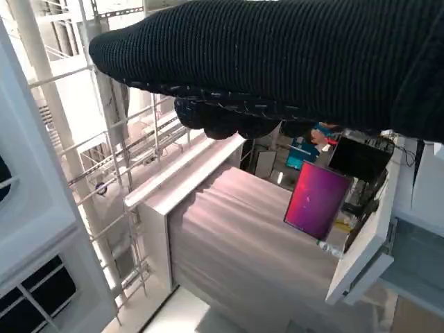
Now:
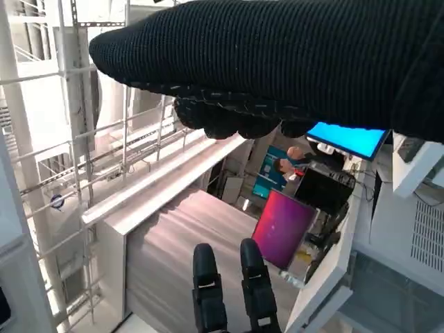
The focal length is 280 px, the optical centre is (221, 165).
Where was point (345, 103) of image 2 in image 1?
on the gripper
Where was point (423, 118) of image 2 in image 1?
on the gripper
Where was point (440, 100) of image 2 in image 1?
on the gripper
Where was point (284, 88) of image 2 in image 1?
on the gripper
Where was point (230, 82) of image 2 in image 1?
on the gripper
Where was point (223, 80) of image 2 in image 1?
on the gripper
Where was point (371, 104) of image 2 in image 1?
on the gripper
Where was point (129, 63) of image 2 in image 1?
on the gripper
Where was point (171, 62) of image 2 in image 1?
on the gripper
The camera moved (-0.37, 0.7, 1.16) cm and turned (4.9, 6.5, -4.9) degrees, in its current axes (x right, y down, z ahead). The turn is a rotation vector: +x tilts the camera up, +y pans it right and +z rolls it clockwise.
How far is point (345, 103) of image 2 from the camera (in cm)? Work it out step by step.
Match in image 1: it moves with the camera, so can't triangulate
Depth ≈ 5.9 cm
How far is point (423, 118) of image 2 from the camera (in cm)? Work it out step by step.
Match in image 1: it moves with the camera, so can't triangulate
Depth ≈ 5.2 cm
